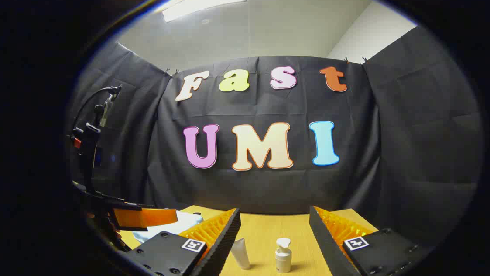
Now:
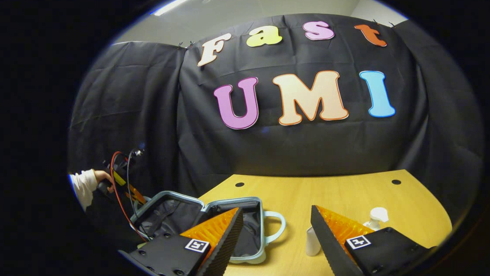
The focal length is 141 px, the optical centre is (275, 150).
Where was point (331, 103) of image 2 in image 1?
[278, 153]
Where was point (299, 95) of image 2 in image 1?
[252, 145]
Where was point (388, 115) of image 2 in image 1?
[331, 163]
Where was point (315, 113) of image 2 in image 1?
[263, 162]
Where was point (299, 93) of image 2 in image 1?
[252, 143]
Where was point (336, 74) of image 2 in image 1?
[287, 126]
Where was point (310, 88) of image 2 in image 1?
[262, 139]
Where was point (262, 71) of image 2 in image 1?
[225, 118]
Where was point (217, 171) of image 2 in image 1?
[179, 200]
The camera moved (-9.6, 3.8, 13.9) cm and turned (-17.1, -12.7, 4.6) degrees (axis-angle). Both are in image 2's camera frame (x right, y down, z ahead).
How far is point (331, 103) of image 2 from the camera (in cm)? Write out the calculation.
Match in image 1: (278, 153)
Lens distortion: too large to triangulate
Depth ≈ 65.9 cm
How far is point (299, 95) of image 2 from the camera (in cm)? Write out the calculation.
Match in image 1: (252, 145)
Lens distortion: too large to triangulate
Depth ≈ 68.8 cm
